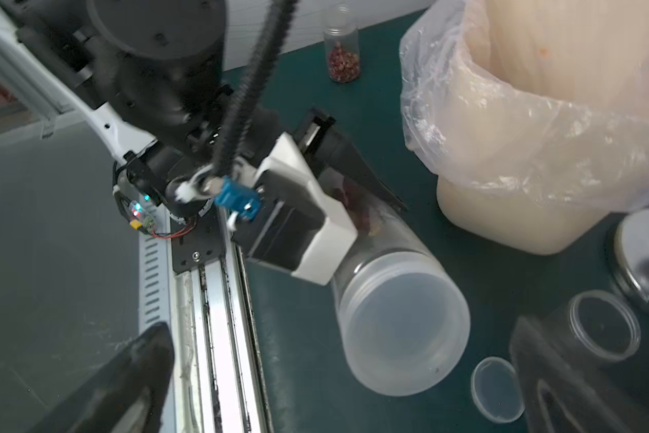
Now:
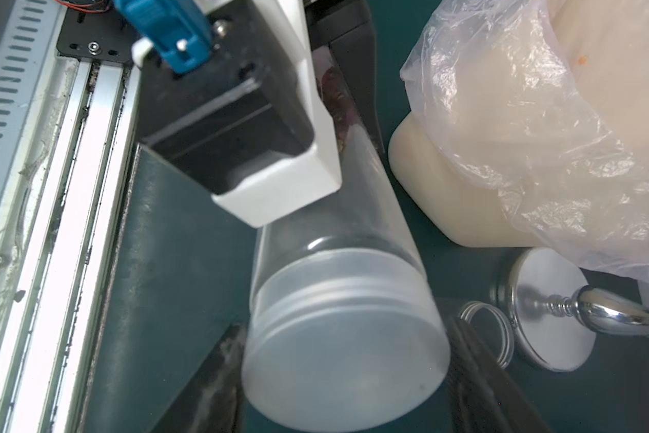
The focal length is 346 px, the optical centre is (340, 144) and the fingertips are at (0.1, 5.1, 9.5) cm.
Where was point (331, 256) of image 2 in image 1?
[366, 268]
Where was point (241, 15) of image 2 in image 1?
[266, 178]
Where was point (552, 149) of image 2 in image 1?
[530, 137]
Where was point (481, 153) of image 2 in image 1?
[490, 170]
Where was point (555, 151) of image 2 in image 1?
[534, 137]
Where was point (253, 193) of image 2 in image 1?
[312, 261]
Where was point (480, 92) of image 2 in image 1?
[461, 128]
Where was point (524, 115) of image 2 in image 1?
[494, 127]
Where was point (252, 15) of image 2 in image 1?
[271, 176]
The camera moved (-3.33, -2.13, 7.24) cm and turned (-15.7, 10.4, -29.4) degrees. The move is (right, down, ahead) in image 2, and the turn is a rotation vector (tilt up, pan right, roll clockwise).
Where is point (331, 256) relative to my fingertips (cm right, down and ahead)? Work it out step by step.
Match in image 1: (366, 268)
Lens distortion: small
Corrected for the turn = (366, 268) rotated by (15.7, -10.4, 29.4) degrees = (267, 154)
Parallax in y = 154 − 256 = -102 px
Pixels from centre = 154 − 144 = 10 px
Depth = (focal length × move down − pixels from centre × move ahead) ÷ parallax = (346 × (-2.13) − 10 × 7.24) ÷ (-102) = (-736.98 − 72.4) ÷ (-102) = -809.38 ÷ (-102) = 7.9 cm
Right of the camera ≈ -0.2 cm
Down from the camera ≈ 2.4 cm
Offset = (right, down, depth) − fingertips = (-0.2, 2.4, 7.9) − (0.1, 5.1, 9.5) = (-0.3, -2.7, -1.6) cm
If I closed now, would that point be between the fingertips? no
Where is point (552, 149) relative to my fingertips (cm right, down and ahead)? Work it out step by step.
Match in image 1: (530, 137)
Lens distortion: small
Corrected for the turn = (530, 137) rotated by (15.7, -10.4, 29.4) degrees = (462, 122)
Parallax in x = 462 − 552 = -90 px
Pixels from centre = 462 − 340 = 122 px
Depth = (focal length × move right − pixels from centre × move ahead) ÷ parallax = (346 × (-3.33) − 122 × 7.24) ÷ (-90) = (-1152.18 − 883.28) ÷ (-90) = -2035.46 ÷ (-90) = 22.6 cm
Right of the camera = (x − centre x) × depth ÷ focal length = (552 − 340) × 22.6 ÷ 346 = 13.8 cm
Down from the camera = (y − centre y) × depth ÷ focal length = (149 − 144) × 22.6 ÷ 346 = 0.3 cm
Offset = (right, down, depth) − fingertips = (13.8, 0.3, 22.6) − (0.1, 5.1, 9.5) = (13.7, -4.8, 13.1) cm
If I closed now, would that point be between the fingertips? no
